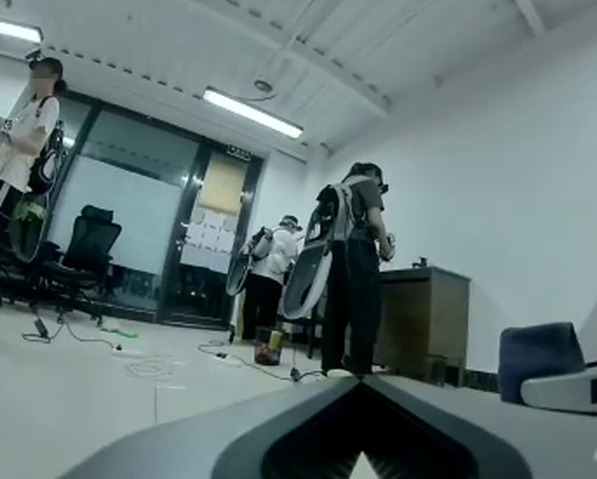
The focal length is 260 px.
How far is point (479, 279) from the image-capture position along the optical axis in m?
1.469

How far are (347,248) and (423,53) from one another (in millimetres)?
2220

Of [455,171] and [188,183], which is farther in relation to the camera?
[188,183]

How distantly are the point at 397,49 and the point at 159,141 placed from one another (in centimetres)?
318.2

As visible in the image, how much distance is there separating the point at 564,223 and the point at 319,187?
306.2 cm

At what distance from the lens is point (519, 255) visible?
4.139ft

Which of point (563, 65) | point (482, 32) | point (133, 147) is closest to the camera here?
point (563, 65)

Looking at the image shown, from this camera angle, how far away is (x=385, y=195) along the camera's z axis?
254.2cm

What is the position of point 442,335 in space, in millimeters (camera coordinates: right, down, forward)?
(819, 559, 1307)

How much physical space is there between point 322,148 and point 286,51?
1778 mm

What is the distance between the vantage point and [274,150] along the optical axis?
12.813 feet

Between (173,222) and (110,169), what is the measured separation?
1.077m

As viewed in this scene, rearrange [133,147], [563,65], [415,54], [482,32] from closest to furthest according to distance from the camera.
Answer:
[563,65]
[482,32]
[415,54]
[133,147]

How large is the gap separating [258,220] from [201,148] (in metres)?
1.345

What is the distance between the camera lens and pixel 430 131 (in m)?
2.190

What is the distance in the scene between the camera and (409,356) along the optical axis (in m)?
1.326

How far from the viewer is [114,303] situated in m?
2.949

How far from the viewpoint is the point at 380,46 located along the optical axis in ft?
7.194

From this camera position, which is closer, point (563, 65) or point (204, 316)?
point (563, 65)

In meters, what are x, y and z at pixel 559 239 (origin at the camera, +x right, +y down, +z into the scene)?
(1.477, -0.017, 1.056)

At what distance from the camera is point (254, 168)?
3.987 meters

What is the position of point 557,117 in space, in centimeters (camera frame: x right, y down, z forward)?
(168.2, -86.7, 115.1)
